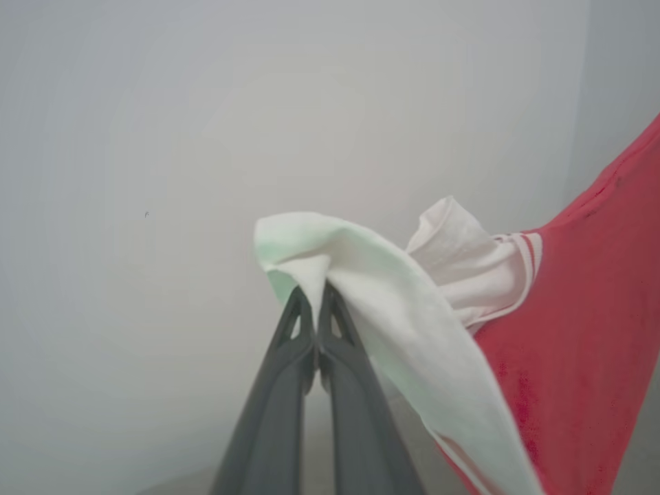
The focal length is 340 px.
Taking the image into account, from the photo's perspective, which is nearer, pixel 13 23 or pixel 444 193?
pixel 13 23

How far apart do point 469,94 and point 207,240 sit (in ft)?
1.486

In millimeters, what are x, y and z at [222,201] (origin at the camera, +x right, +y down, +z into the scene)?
(-147, -64, 454)

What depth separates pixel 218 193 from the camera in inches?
17.69

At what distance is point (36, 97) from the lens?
1.144 feet

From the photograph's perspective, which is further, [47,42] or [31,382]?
[31,382]

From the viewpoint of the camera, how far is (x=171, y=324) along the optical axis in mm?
489

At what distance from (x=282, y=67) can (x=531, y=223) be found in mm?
541

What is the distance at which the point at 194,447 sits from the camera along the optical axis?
1.880 ft

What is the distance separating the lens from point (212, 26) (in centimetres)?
38.3

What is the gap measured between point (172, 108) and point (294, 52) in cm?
16.9

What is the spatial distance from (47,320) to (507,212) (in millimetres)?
750

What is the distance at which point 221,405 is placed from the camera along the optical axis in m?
0.565

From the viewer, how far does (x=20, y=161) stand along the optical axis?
1.192 ft

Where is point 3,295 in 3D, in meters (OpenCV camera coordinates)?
(-0.418, 0.062, 0.403)

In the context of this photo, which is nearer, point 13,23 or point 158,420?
point 13,23

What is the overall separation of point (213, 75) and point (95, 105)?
0.461 feet

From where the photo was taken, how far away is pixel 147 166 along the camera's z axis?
0.410m

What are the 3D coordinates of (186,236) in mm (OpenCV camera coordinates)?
(-197, -16, 454)

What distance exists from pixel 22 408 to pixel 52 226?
0.285 m

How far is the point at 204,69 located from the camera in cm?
39.5
